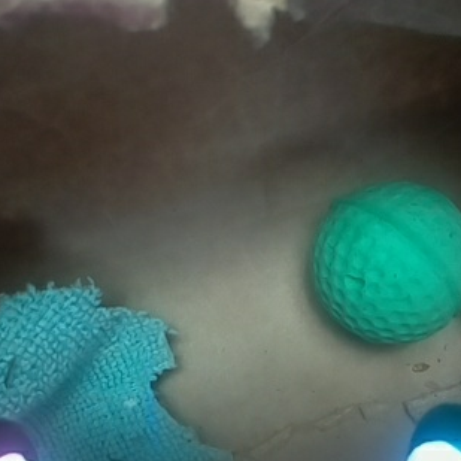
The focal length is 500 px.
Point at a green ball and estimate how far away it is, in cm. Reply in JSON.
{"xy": [397, 260], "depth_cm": 10.8}
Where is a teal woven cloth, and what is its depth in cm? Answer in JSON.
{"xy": [52, 393], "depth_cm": 11.8}
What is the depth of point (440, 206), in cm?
11.3
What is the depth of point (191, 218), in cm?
14.6
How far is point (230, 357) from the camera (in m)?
0.14
